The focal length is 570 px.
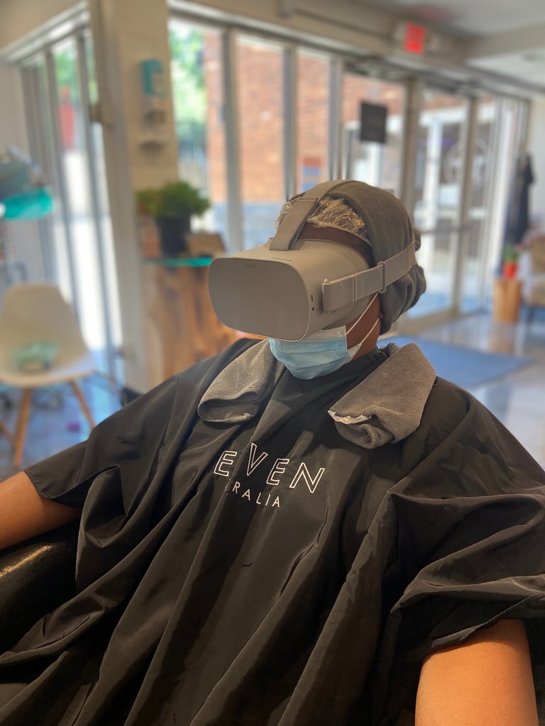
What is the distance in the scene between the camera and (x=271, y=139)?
3.81m

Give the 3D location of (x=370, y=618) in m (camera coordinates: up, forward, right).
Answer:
(-0.37, 0.82, 0.14)

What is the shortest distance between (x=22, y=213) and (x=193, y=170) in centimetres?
115

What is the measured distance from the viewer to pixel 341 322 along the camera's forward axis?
40.3 inches

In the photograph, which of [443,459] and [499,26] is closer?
[443,459]

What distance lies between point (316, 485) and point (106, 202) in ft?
9.34

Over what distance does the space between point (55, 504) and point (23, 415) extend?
1.73 meters

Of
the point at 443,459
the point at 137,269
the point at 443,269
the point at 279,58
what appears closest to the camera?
the point at 443,459

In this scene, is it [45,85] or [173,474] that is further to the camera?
[45,85]

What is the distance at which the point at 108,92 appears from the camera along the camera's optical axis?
2914 mm

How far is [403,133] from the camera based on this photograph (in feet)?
15.3

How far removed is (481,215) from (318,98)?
2.70 metres

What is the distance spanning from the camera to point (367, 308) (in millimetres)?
1053

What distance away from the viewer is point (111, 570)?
1047 mm

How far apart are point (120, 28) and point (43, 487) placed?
243 cm

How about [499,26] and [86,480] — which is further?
[499,26]

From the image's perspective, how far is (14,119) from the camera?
4.04 m

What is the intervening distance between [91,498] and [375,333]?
0.65 m

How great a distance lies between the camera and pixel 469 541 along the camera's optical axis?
2.80 feet

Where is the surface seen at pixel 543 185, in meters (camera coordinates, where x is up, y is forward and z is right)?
(2.03, 6.53, 3.09)

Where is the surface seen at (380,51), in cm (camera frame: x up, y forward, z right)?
(217, 399, 75)

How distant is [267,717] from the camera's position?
834mm

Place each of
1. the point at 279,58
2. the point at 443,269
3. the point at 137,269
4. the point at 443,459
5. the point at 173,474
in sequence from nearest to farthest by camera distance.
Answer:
the point at 443,459 < the point at 173,474 < the point at 137,269 < the point at 279,58 < the point at 443,269
